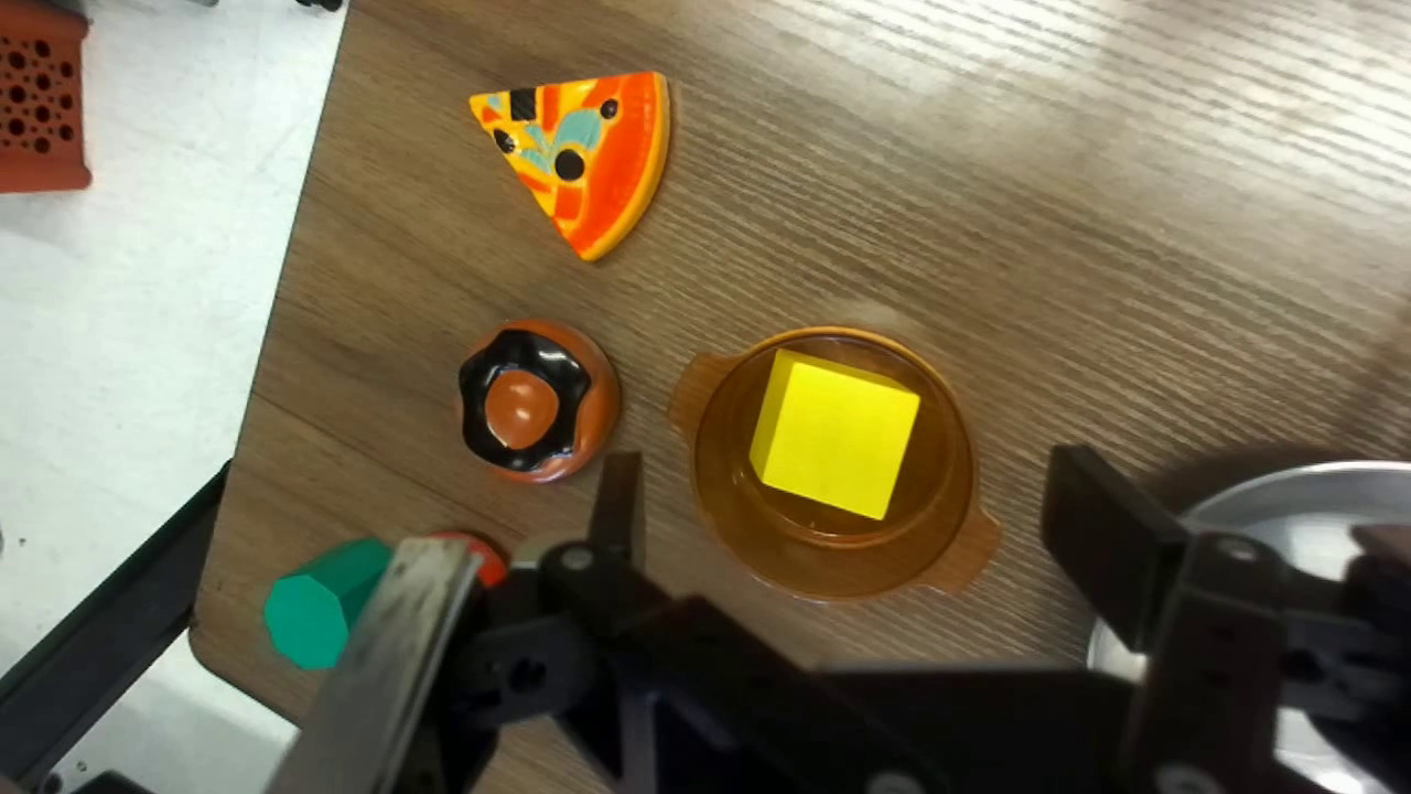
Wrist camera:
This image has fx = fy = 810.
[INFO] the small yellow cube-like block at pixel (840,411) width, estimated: 5 centimeters
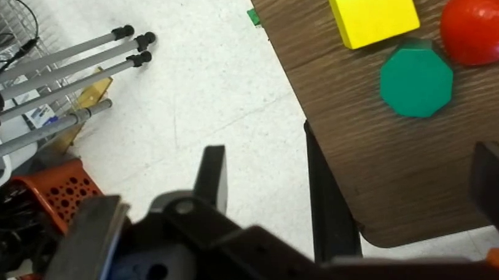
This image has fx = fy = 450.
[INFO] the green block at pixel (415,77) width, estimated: 4 centimeters
